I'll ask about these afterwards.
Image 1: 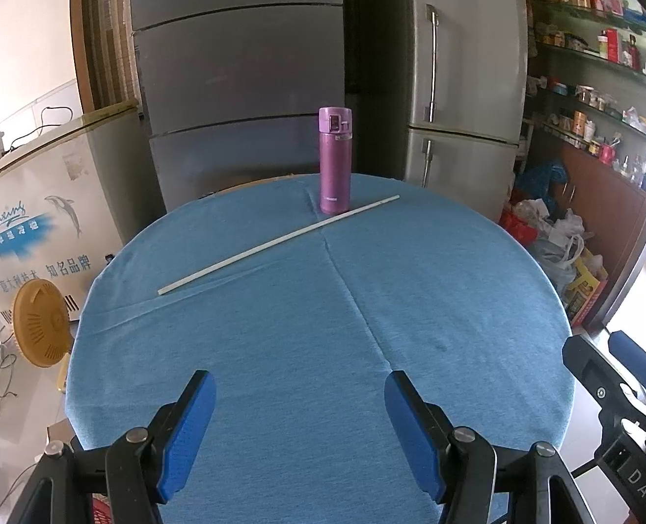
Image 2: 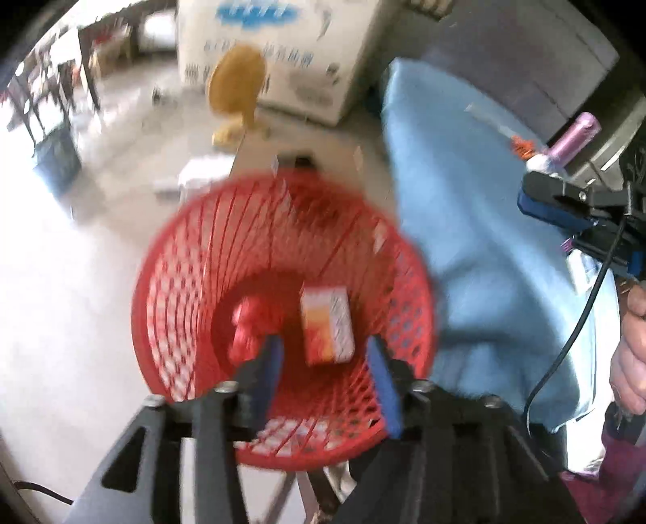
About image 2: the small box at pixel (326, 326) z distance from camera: 252 mm
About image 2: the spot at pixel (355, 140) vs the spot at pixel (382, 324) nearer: the spot at pixel (382, 324)
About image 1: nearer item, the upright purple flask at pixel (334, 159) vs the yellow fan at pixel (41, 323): the upright purple flask
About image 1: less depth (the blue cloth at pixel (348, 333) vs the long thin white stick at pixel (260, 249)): the blue cloth
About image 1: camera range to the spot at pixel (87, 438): 223 mm
